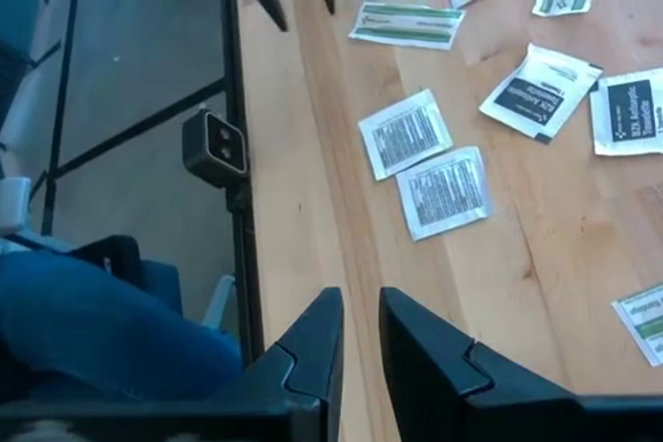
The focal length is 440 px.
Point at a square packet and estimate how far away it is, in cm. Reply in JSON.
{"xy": [533, 101], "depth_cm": 27.0}
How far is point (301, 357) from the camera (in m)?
0.070
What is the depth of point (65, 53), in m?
2.391
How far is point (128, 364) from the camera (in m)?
0.526
